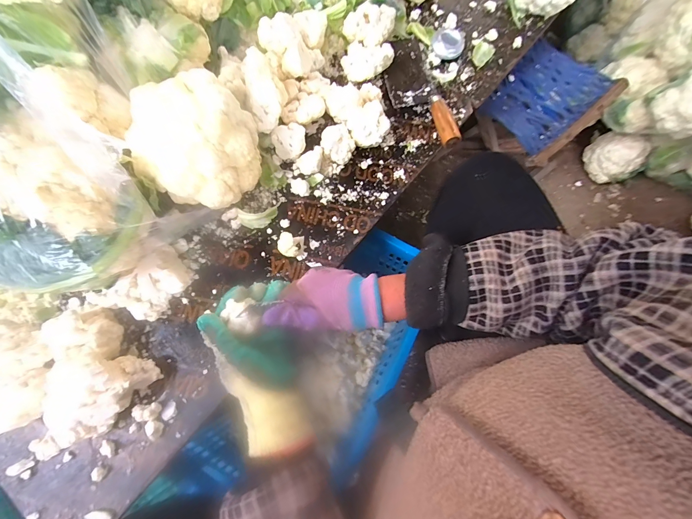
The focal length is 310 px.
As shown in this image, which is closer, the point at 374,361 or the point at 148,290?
the point at 148,290

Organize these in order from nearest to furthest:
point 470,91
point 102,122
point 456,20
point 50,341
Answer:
point 50,341
point 102,122
point 470,91
point 456,20

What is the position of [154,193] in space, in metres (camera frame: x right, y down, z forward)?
(-0.287, -0.098, 0.472)

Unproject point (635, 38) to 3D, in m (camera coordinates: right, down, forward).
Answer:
(0.849, -0.646, 0.922)

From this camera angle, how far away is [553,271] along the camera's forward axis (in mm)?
308

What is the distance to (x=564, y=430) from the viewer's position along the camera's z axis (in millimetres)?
199

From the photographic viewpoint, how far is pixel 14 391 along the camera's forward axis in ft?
1.259

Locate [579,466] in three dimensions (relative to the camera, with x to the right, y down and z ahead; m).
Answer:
(0.137, 0.122, 0.185)

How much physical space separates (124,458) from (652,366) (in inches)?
22.23

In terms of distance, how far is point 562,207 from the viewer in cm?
98.8

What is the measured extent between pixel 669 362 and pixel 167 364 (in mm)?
525

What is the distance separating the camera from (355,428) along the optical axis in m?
0.631

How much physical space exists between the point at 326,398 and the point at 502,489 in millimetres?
508

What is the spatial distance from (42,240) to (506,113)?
86.6cm

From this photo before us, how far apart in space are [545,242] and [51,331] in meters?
0.605

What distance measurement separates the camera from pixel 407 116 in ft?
1.962

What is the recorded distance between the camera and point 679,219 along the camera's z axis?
980 mm

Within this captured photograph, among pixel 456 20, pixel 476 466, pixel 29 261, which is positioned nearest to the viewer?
pixel 476 466

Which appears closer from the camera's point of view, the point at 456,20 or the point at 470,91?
the point at 470,91

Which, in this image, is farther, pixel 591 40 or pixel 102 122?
pixel 591 40

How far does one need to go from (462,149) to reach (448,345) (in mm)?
811

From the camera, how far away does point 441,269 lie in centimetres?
33.8

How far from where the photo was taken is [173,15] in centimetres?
51.3
